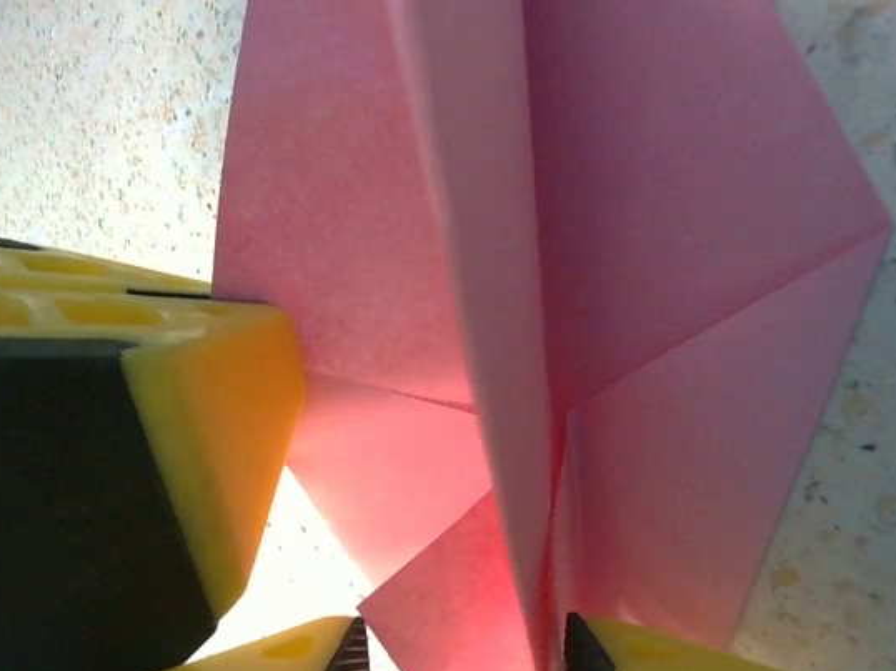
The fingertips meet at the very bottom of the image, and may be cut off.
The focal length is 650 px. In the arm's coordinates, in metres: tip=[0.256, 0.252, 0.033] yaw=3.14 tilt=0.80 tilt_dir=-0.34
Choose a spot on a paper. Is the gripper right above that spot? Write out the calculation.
Paper: pixel (567, 240)
Spot straight below the gripper: (535, 607)
Error right in the picture ~ -0.002 m
Error up in the picture ~ 0.057 m
Picture right, in the arm's axes = (cos(yaw), sin(yaw)) = (cos(3.14), sin(3.14)) = (-1.000, 0.002)
Picture up, in the arm's axes = (-sin(yaw), cos(yaw)) = (-0.002, -1.000)
Move = error right * picture right + error up * picture up = -0.002 * (-1.000, 0.002) + 0.057 * (-0.002, -1.000) = (0.002, -0.057) m
Target = tip + move = (0.256, 0.252) + (0.002, -0.057) = (0.258, 0.195) m
Distance to move = sqrt(0.002**2 + (-0.057)**2) = 0.057 m
Lined up (within 0.02 m)? 0.057 >= 0.02, so no
